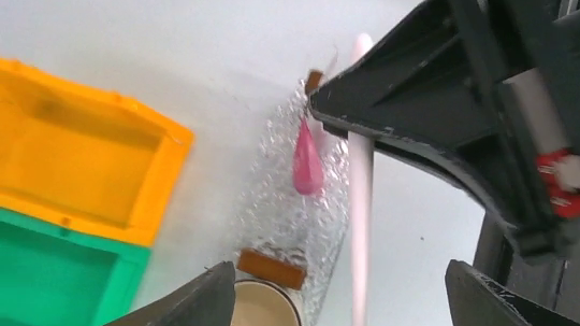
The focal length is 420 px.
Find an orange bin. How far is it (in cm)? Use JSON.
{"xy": [91, 160], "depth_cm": 42.7}
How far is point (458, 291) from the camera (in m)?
0.128
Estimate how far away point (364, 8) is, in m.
0.470
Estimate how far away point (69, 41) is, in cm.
43.8
